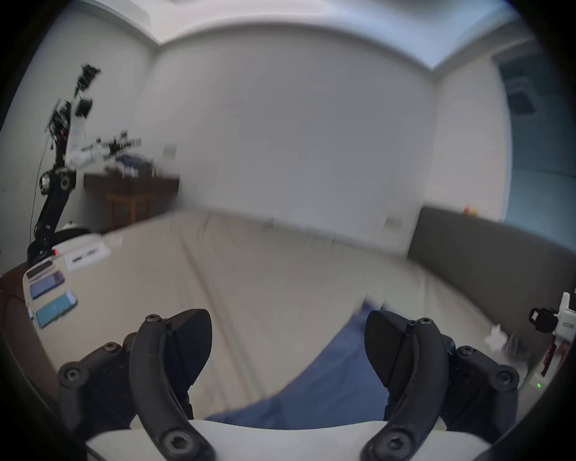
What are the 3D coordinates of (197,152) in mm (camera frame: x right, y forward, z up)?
(-818, 1361, 705)

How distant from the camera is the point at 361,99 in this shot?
1158 mm

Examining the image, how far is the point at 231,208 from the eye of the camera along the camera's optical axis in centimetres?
147.1

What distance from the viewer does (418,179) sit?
129.2 centimetres

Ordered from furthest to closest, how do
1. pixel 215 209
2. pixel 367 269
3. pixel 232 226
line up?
1. pixel 215 209
2. pixel 232 226
3. pixel 367 269

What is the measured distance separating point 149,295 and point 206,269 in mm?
248

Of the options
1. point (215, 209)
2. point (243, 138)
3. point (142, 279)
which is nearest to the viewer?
point (142, 279)

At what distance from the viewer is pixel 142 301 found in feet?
1.14

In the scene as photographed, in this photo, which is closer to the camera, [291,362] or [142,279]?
[291,362]

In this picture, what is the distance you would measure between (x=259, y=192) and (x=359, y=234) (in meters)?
0.93

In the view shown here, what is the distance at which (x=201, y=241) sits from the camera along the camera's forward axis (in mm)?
825

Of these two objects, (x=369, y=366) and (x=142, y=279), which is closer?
(x=369, y=366)

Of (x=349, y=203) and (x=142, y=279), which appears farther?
(x=349, y=203)

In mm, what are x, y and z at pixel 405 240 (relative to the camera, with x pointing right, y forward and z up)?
(1105, 1434, -91)

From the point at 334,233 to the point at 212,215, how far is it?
1.02m

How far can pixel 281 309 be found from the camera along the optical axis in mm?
505

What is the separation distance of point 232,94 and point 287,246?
4.563ft

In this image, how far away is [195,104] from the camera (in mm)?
1235

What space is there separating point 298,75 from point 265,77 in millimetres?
288

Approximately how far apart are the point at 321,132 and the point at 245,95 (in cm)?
73.8

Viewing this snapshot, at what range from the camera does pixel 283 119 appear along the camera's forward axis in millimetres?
1259

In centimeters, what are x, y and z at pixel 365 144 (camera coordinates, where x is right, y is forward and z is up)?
(64.1, 126.7, 71.4)

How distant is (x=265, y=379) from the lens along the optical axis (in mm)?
269
